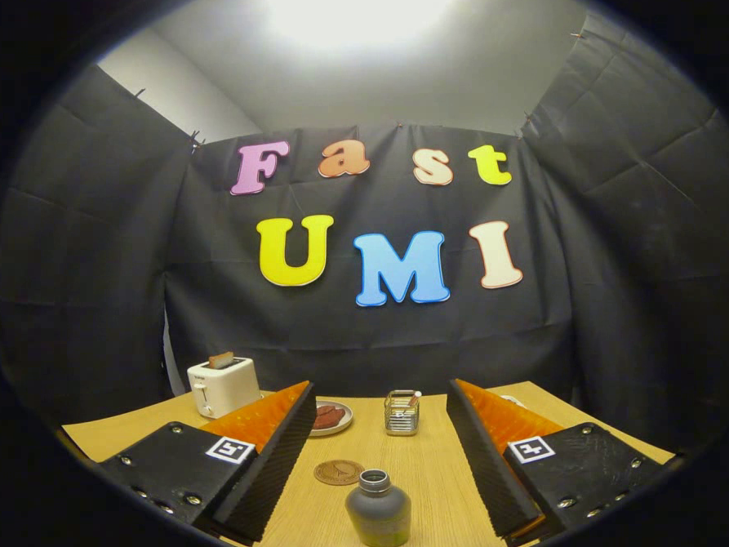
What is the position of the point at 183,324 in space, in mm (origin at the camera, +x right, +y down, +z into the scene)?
(-870, 267, 1042)

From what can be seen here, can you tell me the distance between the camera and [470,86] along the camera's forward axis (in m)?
1.601

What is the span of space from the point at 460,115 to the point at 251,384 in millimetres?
2696

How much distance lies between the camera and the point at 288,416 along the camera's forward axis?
99 mm

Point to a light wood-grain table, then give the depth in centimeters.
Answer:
(429, 473), 31.4 centimeters

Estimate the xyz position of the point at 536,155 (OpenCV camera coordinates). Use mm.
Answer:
(723, -594, 867)

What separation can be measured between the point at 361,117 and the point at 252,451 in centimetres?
283.3

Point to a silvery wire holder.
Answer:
(402,413)

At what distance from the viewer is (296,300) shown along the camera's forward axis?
965mm

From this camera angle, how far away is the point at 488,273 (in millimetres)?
834

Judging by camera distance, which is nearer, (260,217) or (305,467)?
(305,467)

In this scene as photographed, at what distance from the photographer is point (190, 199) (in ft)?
4.024

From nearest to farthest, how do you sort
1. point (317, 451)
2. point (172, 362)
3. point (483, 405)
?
1. point (483, 405)
2. point (317, 451)
3. point (172, 362)

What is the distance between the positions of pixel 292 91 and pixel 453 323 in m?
2.807

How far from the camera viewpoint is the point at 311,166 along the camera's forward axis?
110.7cm

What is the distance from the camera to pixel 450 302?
843mm

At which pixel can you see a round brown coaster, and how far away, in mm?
(338, 473), 323 mm

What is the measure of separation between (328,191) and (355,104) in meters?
1.796

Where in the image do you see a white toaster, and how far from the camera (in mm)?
(224, 385), 557 mm

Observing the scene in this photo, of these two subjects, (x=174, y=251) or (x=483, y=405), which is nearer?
(x=483, y=405)

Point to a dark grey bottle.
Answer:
(377, 509)

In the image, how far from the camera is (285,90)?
201.7 centimetres
